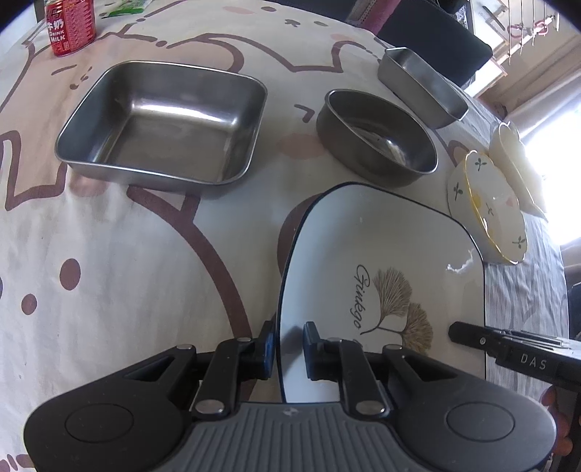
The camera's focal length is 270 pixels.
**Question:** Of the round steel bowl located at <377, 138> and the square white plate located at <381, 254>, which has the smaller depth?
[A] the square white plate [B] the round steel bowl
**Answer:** [A] the square white plate

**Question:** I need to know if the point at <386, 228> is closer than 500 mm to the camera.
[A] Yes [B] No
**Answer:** [A] Yes

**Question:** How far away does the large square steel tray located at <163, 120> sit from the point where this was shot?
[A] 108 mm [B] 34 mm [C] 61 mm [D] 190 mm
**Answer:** [D] 190 mm

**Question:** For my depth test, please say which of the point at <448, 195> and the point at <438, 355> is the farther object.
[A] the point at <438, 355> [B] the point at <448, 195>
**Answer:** [B] the point at <448, 195>

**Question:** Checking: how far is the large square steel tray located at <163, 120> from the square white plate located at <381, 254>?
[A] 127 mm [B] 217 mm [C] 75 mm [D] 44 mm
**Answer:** [B] 217 mm

